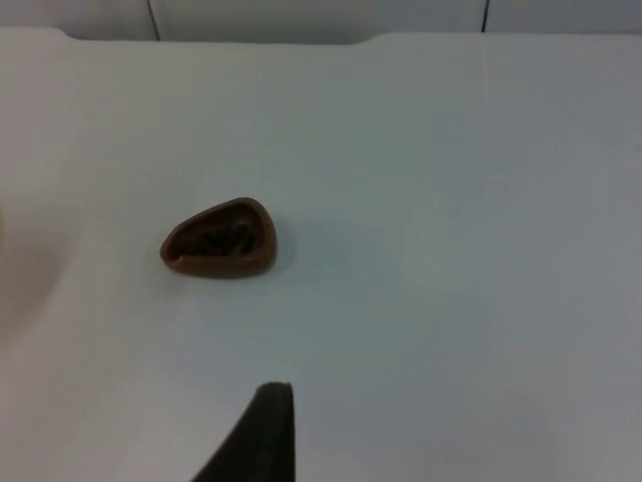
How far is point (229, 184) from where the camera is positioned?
1.883ft

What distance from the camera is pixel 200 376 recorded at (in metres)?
0.44

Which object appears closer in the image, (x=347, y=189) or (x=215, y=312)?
(x=215, y=312)

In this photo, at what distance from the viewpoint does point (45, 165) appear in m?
0.60

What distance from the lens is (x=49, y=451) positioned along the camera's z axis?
1.351 ft

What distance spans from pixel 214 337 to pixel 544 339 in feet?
0.80

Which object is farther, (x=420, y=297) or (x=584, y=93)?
(x=584, y=93)

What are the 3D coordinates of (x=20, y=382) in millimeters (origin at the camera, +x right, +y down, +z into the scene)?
(-217, 90, 448)

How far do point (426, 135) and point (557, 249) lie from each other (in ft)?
0.59

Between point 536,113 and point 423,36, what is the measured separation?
0.603ft

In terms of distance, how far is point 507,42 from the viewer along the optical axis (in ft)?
2.32

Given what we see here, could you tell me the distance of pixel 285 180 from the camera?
22.59 inches

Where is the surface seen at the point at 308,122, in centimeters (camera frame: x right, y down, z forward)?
(-1.2, -14.1, 63.0)

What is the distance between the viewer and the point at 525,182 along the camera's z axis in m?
0.55

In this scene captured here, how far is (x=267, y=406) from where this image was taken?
105 millimetres

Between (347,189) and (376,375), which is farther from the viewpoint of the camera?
(347,189)

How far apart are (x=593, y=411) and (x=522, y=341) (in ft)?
0.21
